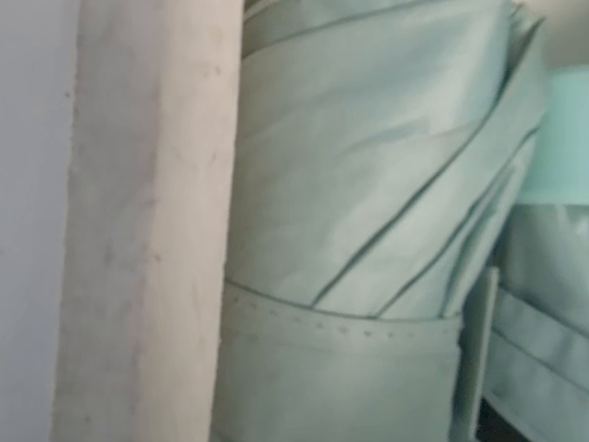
Question: What's the distance between the spot at pixel (549, 170) and the spot at pixel (5, 303), in inches? No need to be exact.
Answer: 4 inches

Question: What distance separates the spot at pixel (331, 260) from the spot at pixel (212, 166), in inches? No need to be exact.
Answer: 1 inch

Question: How far from the camera would you say the spot at pixel (300, 233) is, in inches? No need to be exact.
Answer: 4 inches

Question: Looking at this photo, is the spot at pixel (5, 303) farther from the camera than the spot at pixel (95, 199)? (Y/N)
Answer: Y

Question: Distance of the spot at pixel (338, 170) from the lens, in inches? No need to be exact.
Answer: 4 inches

Question: From where this photo was taken, how far away is the spot at pixel (212, 166), in inches? No need to be exact.
Answer: 3 inches

